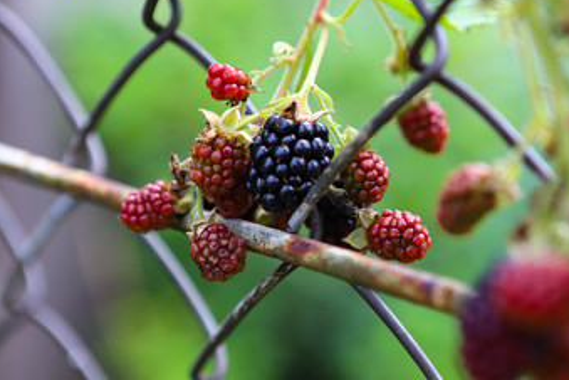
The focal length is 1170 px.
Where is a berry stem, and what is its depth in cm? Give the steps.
Pixel: (313, 71)
Opposite edges: (299, 113), (326, 26)
Span in the image = √((326 − 299)² + (113 − 26)²) = 91 px
True span ≈ 2.4 cm
Distance from the camera = focal length × true span ÷ span in the image = 1170 × 2.4 ÷ 91 = 30.9 cm
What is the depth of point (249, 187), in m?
0.30
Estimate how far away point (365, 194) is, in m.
0.29
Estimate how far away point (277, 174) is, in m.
0.29
